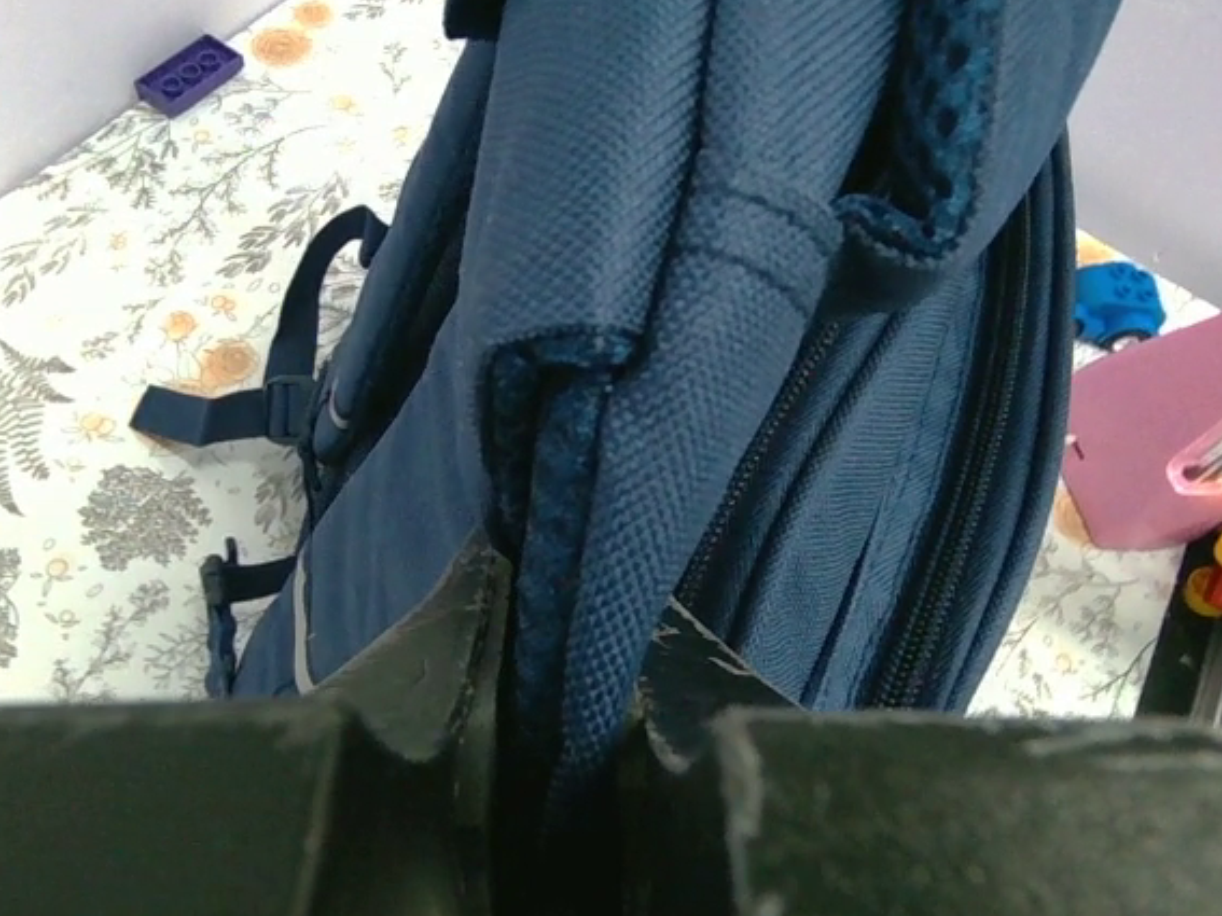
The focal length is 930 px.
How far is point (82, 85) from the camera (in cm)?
55.4
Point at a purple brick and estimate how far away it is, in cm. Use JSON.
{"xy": [179, 82], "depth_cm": 59.4}
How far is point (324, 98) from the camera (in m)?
0.623
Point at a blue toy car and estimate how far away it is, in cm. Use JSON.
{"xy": [1119, 315], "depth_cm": 60.4}
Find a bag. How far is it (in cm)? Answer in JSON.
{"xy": [701, 365], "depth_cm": 8.4}
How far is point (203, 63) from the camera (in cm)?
60.3
